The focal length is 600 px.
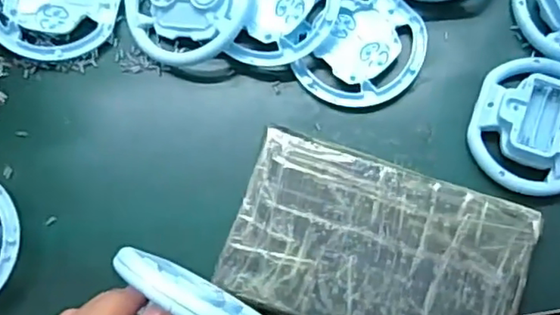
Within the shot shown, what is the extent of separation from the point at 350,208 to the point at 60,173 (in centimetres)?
21.4

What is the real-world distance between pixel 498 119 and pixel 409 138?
0.220 ft

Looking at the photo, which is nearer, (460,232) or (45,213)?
(460,232)

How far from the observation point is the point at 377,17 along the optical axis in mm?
465

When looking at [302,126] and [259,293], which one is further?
[302,126]

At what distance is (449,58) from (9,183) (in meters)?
0.338

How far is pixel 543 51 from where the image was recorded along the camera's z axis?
1.451ft

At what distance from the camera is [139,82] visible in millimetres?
475

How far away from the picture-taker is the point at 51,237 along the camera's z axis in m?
0.448

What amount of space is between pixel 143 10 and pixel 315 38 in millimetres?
137

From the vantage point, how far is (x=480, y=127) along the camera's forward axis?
428 mm

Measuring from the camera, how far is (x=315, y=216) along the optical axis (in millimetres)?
412

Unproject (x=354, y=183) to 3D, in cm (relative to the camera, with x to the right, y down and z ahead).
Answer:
(5.2, 1.8, 41.4)

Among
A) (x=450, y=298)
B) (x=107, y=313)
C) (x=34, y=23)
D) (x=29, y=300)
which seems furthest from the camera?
(x=34, y=23)

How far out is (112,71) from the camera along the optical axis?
47.9 cm

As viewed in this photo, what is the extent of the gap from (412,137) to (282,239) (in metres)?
0.126

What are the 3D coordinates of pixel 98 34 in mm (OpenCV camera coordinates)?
(-135, -93, 484)

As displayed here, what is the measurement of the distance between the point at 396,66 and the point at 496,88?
7.7 centimetres

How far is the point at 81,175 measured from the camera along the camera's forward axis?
46.1 centimetres

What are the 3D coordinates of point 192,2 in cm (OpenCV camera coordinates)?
(-6.2, -11.3, 46.0)

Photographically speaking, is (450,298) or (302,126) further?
(302,126)

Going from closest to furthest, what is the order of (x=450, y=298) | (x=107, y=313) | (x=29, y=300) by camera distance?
(x=107, y=313) < (x=450, y=298) < (x=29, y=300)

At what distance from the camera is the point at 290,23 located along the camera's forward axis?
45.6cm
